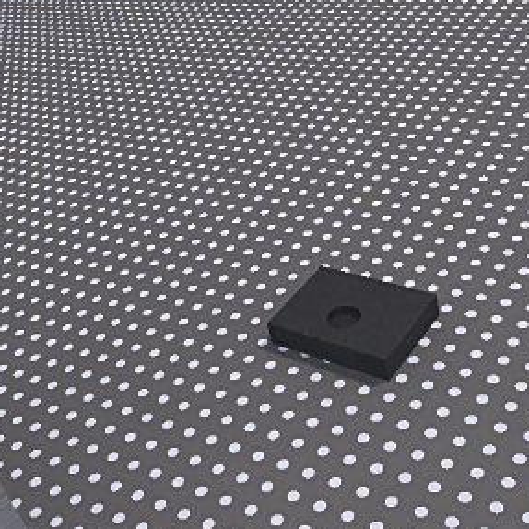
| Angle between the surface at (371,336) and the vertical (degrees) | 90 degrees |
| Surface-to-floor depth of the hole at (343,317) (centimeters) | 0.4 cm |
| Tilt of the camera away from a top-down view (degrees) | 55 degrees |
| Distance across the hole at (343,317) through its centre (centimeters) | 1.6 cm |
